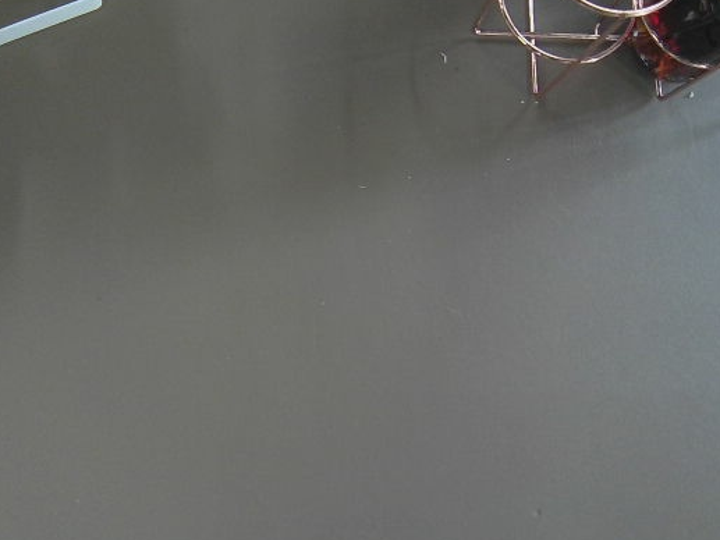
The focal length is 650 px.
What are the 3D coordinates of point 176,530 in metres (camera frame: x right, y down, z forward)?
(-0.111, 0.157, 0.387)

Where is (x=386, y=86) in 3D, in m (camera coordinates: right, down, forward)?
(0.018, -0.122, 0.433)

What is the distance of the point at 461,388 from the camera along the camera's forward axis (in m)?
0.416

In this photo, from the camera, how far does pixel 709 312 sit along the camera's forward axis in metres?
0.441

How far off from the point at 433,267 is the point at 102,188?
0.216 metres

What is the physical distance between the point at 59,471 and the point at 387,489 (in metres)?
0.199

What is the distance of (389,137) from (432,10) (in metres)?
0.094

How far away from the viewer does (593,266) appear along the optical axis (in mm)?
435

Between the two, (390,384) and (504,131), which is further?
(504,131)

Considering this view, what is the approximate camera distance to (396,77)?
43.4cm

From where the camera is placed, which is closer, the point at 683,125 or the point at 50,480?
the point at 50,480

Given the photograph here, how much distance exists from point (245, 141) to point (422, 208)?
0.123 metres

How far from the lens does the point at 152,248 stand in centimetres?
40.4

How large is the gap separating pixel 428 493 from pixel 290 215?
19.6 centimetres

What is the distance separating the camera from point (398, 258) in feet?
1.380

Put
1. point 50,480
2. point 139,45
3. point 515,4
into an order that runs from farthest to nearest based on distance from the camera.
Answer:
point 515,4 → point 139,45 → point 50,480

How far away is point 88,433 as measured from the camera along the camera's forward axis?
0.388m

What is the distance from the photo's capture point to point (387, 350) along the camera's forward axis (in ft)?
1.355

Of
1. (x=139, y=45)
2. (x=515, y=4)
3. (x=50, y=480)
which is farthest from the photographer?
(x=515, y=4)

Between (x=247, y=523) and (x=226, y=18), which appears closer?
(x=247, y=523)

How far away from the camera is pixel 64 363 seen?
391mm

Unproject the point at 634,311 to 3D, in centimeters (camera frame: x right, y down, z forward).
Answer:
(18.3, 2.7, 43.5)

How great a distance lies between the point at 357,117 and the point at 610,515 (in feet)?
1.005
